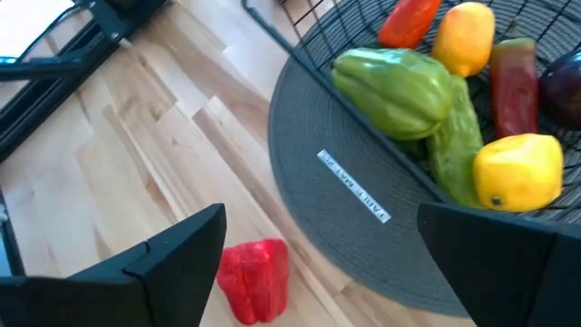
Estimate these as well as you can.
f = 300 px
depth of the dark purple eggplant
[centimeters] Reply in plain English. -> It's 22.3 centimeters away.
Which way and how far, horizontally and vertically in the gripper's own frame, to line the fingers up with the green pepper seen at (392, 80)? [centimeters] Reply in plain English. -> To line the gripper up with the green pepper seen at (392, 80) in its own frame, it should move 6.1 centimeters right and 3.7 centimeters up.
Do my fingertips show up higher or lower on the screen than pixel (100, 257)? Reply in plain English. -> The fingertips are higher in the picture.
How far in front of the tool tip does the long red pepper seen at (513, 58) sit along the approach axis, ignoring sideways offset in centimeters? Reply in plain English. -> 16.7 centimeters along the approach axis.
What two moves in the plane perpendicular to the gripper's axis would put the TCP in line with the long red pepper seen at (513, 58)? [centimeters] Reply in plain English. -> In the gripper's own frame, pointing the fingers straight at the long red pepper seen at (513, 58) calls for a shift of 17.3 centimeters right and 5.3 centimeters up.
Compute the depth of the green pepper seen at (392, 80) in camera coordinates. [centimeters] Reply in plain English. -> The green pepper seen at (392, 80) sits about 22.0 centimeters away.
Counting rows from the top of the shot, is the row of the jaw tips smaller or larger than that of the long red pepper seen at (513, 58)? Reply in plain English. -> The row number is larger for the jaw tips.
